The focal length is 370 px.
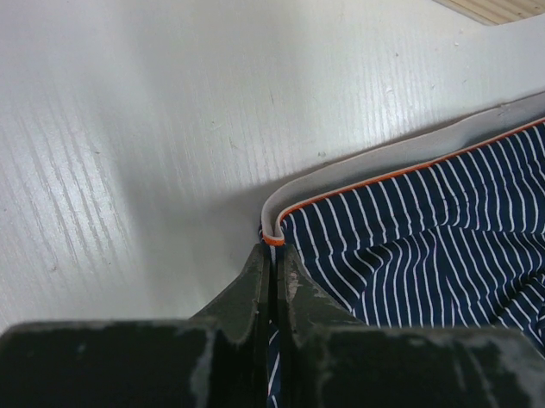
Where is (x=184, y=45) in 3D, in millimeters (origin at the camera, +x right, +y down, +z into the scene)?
(-33, -60, 141)

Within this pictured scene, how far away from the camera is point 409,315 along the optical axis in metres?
0.194

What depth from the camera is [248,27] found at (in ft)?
0.481

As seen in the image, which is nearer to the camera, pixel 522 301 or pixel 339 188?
pixel 339 188

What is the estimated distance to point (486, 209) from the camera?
0.643 ft

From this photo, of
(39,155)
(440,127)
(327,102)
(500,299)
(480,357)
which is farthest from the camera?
(500,299)

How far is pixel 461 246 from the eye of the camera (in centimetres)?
19.8

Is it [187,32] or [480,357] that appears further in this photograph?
[187,32]

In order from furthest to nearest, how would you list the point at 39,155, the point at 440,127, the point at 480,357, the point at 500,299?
1. the point at 500,299
2. the point at 440,127
3. the point at 39,155
4. the point at 480,357

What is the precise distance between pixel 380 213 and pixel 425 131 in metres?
0.048

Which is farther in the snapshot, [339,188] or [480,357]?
[339,188]

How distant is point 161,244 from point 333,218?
0.074 metres

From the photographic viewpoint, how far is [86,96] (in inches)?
5.29

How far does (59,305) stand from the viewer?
0.477 feet

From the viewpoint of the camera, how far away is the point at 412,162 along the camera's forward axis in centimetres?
18.1

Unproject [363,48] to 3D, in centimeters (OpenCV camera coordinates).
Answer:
(4.0, -6.9, 16.3)

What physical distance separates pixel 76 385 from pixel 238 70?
13.6 cm

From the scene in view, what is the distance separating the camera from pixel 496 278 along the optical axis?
0.208 m

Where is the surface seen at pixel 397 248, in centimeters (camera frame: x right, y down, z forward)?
(6.1, 2.2, 18.2)

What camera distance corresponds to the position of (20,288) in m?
0.140

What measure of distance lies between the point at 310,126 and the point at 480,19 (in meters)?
0.099

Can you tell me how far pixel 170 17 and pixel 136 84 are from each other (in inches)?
1.09
